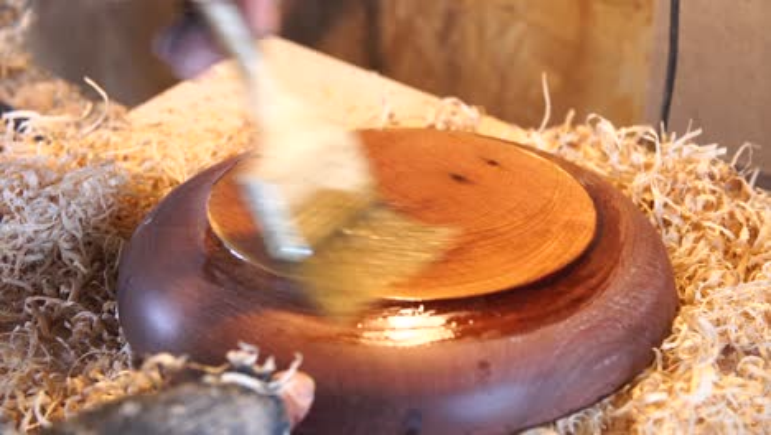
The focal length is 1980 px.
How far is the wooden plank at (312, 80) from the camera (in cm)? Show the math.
Edges: (128, 117), (525, 132)
True size ≈ 24.8 cm
Apparent size = sqrt((525 - 128)^2 + (132 - 117)^2) = 397 px
Distance from the camera = focal length * true size / apparent size = 1980 * 24.8 / 397 = 123.7 cm
